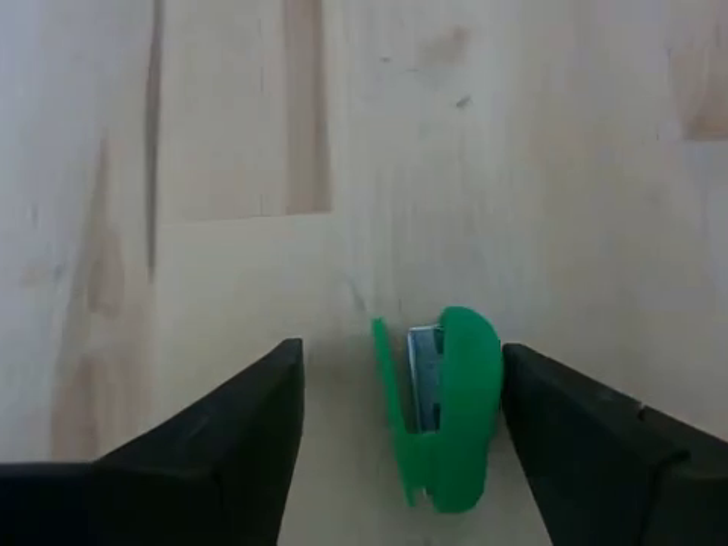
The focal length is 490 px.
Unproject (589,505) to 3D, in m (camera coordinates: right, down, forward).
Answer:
(0.033, 0.034, 0.072)

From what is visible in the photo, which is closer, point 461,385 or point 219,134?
point 461,385

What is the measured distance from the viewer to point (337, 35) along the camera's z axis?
12.6 cm

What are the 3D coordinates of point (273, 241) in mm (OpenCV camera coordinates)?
(-22, -7, 118)

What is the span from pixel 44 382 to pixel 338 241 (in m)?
0.08

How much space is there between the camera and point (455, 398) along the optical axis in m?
0.10

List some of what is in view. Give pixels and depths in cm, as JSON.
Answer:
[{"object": "small green staple remover", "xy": [449, 404], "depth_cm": 9.6}]

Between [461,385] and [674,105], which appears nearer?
[461,385]

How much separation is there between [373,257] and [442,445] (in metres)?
0.04

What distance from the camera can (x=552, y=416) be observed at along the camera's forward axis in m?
0.08

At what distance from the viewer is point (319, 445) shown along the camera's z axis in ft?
0.36

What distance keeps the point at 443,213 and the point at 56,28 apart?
0.375ft

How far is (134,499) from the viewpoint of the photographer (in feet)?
0.13

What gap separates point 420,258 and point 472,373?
31 millimetres

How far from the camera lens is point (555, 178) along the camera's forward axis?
11.8 cm

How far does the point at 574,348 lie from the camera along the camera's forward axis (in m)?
0.11

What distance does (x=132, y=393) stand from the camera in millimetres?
112
